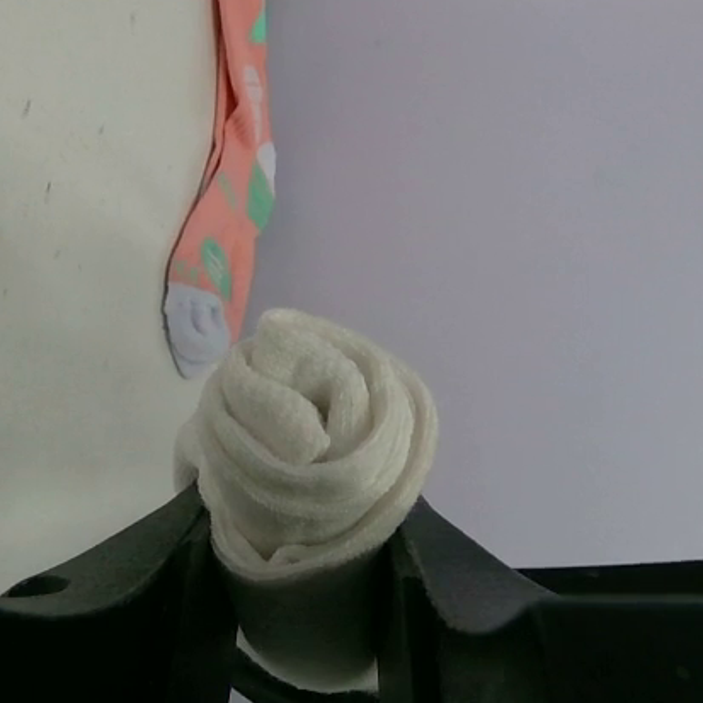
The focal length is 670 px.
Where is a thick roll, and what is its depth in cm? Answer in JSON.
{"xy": [312, 433], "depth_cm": 9.5}
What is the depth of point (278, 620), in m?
0.103
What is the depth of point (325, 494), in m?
0.094
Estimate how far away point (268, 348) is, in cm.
10.0
